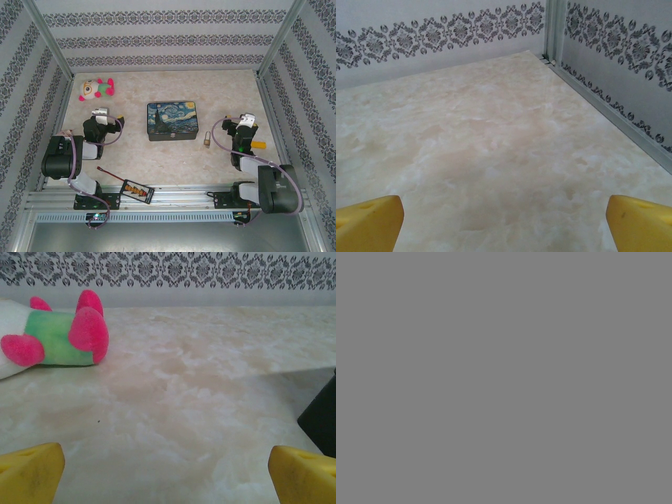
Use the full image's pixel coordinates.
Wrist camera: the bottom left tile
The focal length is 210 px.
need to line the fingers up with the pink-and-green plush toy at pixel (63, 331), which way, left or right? Hmm, left.
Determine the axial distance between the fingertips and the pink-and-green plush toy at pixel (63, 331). Approximately 15.3 cm.
